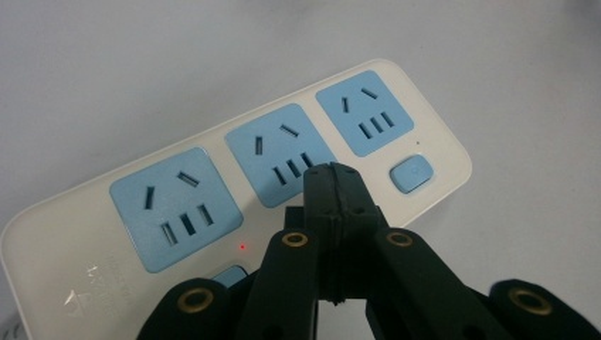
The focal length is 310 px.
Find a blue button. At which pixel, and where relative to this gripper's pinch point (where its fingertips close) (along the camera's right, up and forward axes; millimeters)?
(411,173), offset (36, 6, 13)

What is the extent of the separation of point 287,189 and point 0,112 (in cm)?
13.4

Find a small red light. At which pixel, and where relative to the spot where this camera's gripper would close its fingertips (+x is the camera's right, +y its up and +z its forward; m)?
(243, 247), offset (-0.029, -0.019, -0.009)

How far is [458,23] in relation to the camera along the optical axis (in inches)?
8.35

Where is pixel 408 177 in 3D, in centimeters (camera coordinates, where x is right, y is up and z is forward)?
(4.4, -0.3, 12.6)

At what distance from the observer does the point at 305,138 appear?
0.123m

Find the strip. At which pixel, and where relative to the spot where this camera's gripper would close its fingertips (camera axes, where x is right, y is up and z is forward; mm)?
(213,206), offset (-40, -5, -7)

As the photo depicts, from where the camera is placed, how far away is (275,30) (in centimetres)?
18.1

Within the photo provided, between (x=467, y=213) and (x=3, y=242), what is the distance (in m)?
0.189

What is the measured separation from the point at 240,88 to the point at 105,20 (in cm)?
8.1

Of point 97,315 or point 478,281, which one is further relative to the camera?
point 478,281

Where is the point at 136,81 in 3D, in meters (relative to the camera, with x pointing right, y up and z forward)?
(-0.082, 0.045, 0.153)

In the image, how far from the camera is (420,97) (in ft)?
0.473

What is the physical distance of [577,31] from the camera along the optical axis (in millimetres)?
233

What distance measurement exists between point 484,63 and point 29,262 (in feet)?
0.825

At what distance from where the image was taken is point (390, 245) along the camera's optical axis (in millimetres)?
69

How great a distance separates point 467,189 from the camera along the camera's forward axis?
0.165 metres

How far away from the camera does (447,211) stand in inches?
6.22

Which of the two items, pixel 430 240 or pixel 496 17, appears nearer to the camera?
pixel 430 240

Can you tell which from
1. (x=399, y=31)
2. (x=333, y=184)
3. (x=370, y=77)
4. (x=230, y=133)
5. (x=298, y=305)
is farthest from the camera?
(x=399, y=31)
